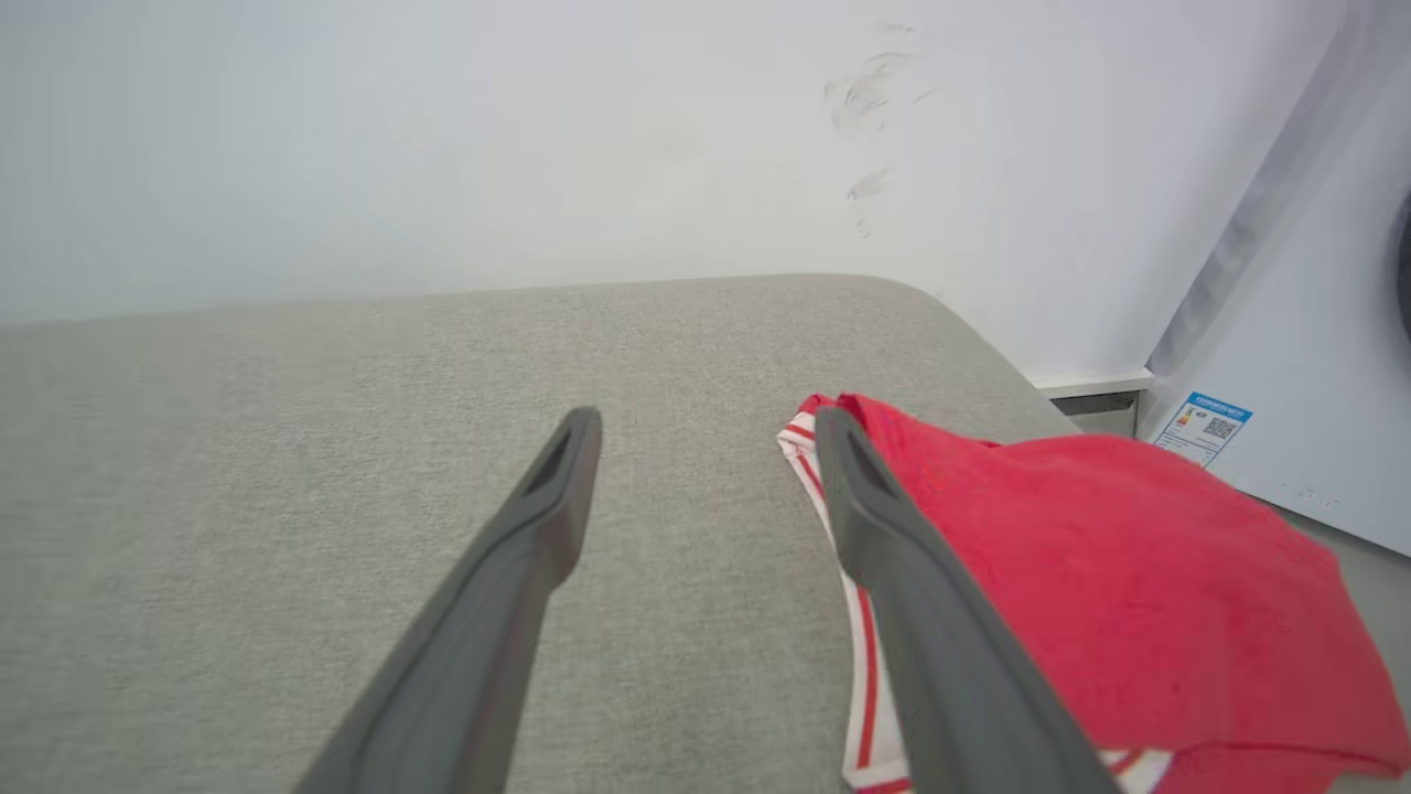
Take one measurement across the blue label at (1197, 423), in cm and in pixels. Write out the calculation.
Physical span ≈ 9.3 cm
Opposite edges: (1179, 409), (1226, 444)
Span in pixels = √((1226 − 1179)² + (444 − 409)²) = 59 px
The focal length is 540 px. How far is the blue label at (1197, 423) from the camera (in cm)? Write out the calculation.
Distance from the camera = focal length × physical span / span in pixels = 540 × 9.3 / 59 = 85.1 cm
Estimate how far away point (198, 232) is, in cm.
49.2
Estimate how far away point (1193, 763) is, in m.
0.14
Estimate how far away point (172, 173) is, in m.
0.46
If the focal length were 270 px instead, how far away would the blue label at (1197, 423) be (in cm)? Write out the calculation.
Distance from the camera = focal length × physical span / span in pixels = 270 × 9.3 / 59 = 42.6 cm
